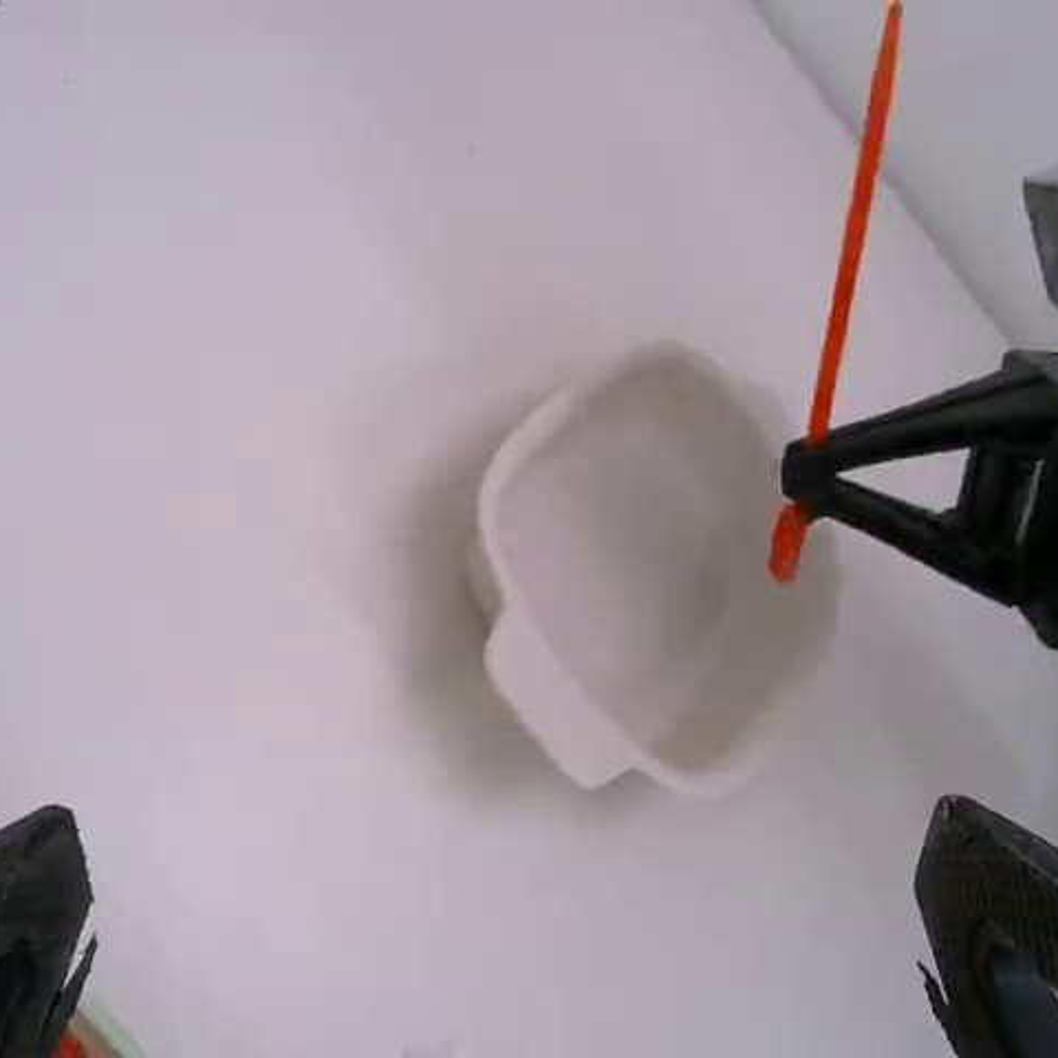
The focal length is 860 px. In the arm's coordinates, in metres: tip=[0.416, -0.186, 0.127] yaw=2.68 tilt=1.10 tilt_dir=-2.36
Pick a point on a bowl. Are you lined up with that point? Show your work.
Bowl: at (558, 706)
Going straight down, the gripper lands at: (161, 966)
Error right in the image: about 0.094 m
Error up in the image: about 0.072 m
Image right, in the arm's axes = (cos(yaw), sin(yaw)) = (cos(2.68), sin(2.68)) = (-0.895, 0.445)
Image up, in the arm's axes = (-sin(yaw), cos(yaw)) = (-0.445, -0.895)
Move = error right * image right + error up * image up = 0.094 * (-0.895, 0.445) + 0.072 * (-0.445, -0.895) = (-0.116, -0.023) m
New position = tip + move = (0.416, -0.186) + (-0.116, -0.023) = (0.300, -0.209) m
Distance to move = sqrt((-0.116)^2 + (-0.023)^2) = 0.118 m
Lined up (within 0.02 m)? 0.118 >= 0.02, so no
